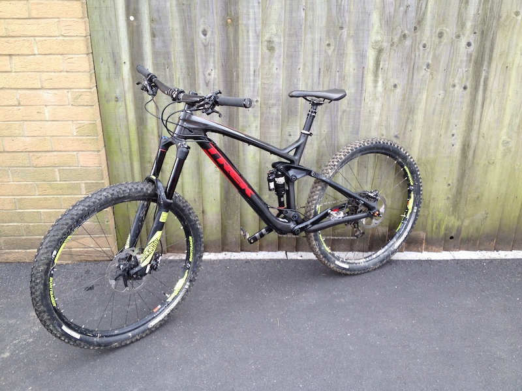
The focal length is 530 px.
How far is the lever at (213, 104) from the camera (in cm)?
179.2
